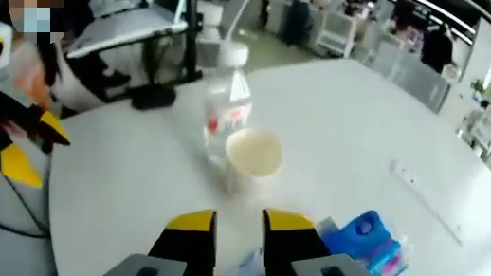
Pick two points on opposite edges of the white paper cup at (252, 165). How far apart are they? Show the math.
Physical size ≈ 5.8 cm
Edge pixels: (226, 165), (280, 165)
Size in the image = 280 - 226 = 54 px
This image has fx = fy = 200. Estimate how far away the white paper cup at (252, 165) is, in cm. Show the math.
Distance = focal length · physical size / size in the image = 200 · 5.8 / 54 = 21.5 cm
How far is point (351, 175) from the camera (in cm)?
29.4
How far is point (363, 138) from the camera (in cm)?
37.3
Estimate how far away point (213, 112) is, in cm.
23.8
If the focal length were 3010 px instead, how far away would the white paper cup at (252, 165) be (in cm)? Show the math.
Distance = focal length · physical size / size in the image = 3010 · 5.8 / 54 = 323.3 cm
